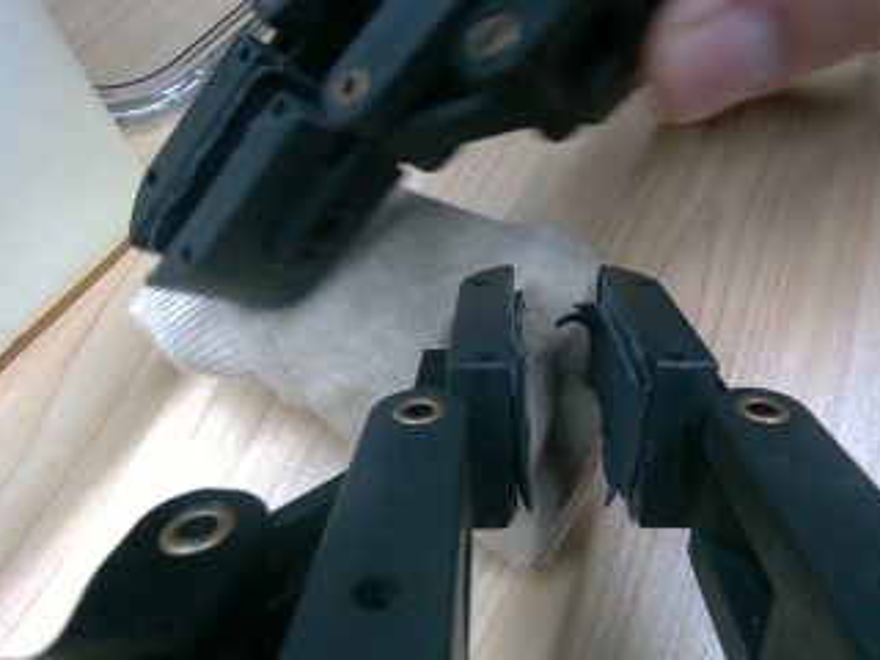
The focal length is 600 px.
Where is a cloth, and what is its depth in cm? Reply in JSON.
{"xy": [331, 350], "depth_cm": 10.2}
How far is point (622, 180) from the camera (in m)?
0.159
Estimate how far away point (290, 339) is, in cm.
10.3
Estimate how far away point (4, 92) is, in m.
0.115
